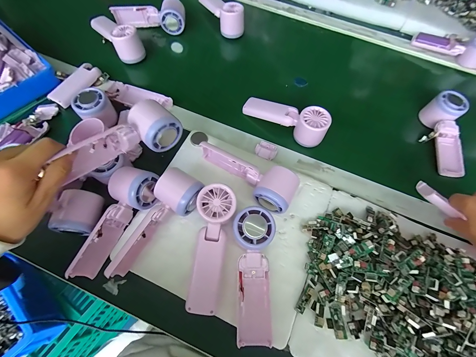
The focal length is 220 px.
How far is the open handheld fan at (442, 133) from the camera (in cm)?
43.8
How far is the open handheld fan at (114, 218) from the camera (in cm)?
31.9
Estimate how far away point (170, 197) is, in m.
0.29
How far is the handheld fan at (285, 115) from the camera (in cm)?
43.7
